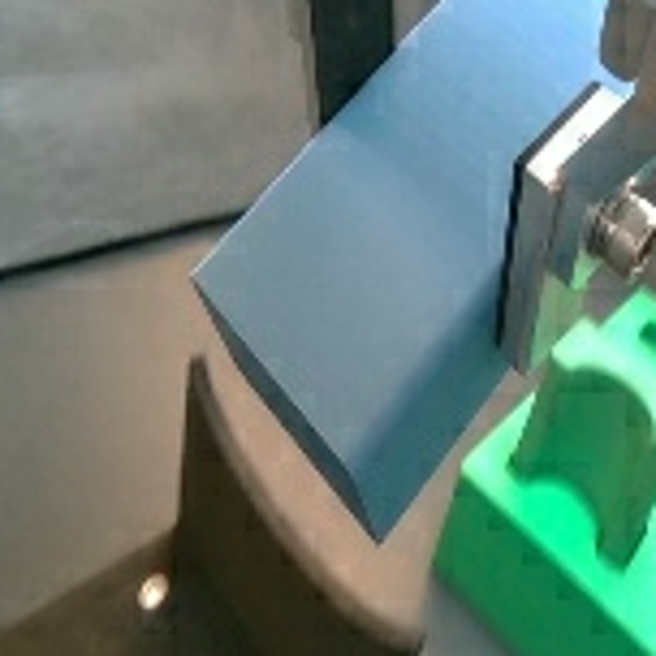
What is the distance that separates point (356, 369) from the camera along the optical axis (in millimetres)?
117

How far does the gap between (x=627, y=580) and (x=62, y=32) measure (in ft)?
1.289

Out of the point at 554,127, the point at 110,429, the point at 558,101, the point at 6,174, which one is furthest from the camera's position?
the point at 6,174

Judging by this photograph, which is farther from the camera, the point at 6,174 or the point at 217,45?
the point at 217,45

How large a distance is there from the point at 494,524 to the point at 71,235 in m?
0.274

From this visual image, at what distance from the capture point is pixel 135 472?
1.062 ft

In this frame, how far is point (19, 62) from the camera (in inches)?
16.27

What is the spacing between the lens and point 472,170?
0.418 feet

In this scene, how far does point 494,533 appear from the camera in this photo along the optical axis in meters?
0.289

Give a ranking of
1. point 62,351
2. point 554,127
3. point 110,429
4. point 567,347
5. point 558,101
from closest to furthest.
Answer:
point 554,127, point 558,101, point 567,347, point 110,429, point 62,351

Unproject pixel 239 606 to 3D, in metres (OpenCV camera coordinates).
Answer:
(-0.035, 0.083, 0.271)

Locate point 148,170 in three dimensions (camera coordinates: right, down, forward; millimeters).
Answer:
(-113, -75, 449)

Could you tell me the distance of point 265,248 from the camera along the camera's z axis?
0.430ft

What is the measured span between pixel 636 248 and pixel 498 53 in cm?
5.0

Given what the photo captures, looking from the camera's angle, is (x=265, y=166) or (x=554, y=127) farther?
(x=265, y=166)

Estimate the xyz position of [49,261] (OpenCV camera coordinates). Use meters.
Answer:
(-0.161, -0.029, 0.413)

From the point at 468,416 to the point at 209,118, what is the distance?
0.382m

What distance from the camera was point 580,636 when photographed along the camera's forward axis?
268 mm

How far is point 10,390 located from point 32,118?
0.135 metres

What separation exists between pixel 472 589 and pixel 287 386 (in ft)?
0.712

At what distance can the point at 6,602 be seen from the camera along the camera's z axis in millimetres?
270

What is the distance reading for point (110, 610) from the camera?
267 mm

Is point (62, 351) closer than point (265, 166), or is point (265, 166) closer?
point (62, 351)
